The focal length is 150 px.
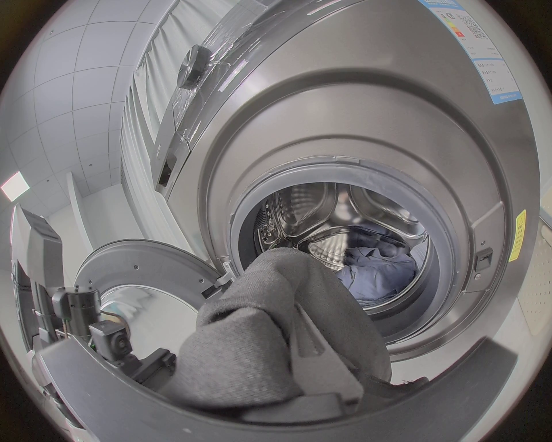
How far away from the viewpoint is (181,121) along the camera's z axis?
0.16m

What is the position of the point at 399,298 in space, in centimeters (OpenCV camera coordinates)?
(21.8, 13.8, 19.7)

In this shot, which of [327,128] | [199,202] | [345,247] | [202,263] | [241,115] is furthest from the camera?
[345,247]

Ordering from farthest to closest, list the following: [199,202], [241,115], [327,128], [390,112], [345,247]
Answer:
[345,247] > [199,202] > [241,115] > [327,128] > [390,112]

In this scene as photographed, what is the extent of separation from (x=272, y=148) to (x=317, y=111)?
2.19 inches

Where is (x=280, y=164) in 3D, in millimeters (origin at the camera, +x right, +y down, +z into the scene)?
(4, -54, 141)

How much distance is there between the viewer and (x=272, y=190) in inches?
6.06

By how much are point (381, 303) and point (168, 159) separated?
0.48 metres

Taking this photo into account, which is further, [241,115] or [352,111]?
[241,115]

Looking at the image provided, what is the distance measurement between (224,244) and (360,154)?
247 mm

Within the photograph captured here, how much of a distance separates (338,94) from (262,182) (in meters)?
0.11

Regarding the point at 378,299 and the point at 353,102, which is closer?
the point at 353,102

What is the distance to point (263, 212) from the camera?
256 millimetres

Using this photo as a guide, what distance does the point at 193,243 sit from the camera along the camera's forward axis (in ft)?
1.05

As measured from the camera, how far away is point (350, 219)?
40.6 centimetres

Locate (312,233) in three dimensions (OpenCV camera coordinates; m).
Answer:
(0.123, 0.046, 0.504)

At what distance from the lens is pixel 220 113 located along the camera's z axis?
0.442 ft

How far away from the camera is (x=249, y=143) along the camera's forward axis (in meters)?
0.15

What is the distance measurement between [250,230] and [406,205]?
8.47 inches

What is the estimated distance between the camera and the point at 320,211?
44.5 centimetres

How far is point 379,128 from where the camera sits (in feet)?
0.28
